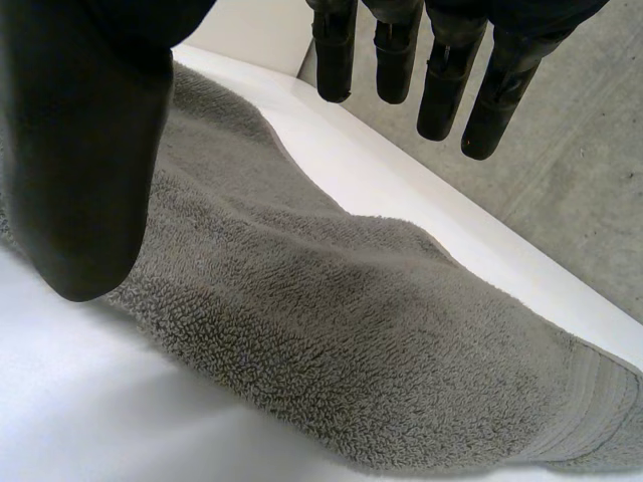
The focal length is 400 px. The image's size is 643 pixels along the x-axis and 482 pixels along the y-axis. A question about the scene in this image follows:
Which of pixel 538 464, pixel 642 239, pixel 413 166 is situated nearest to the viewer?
pixel 538 464

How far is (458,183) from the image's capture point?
2.277 feet

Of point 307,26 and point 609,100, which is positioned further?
point 307,26

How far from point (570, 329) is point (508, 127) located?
35.4cm

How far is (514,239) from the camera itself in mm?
601

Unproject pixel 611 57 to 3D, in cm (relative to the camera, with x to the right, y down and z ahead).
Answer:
(40.1, -24.6, 53.6)

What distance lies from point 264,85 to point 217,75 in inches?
4.30

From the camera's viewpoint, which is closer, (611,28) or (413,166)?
(611,28)

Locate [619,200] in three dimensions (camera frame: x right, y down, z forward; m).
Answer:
(0.416, -0.052, 0.541)

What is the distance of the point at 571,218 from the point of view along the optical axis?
58.2cm

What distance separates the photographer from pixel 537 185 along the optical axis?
61.0 centimetres

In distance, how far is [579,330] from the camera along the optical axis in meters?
0.42

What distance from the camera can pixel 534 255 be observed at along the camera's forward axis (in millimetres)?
579

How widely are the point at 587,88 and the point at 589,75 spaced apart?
0.02m

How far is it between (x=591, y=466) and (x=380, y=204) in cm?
30.1

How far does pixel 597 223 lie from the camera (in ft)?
1.84

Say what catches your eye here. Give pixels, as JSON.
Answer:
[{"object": "flat-woven hem band", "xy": [603, 401]}]

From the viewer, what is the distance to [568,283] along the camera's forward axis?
0.54 m
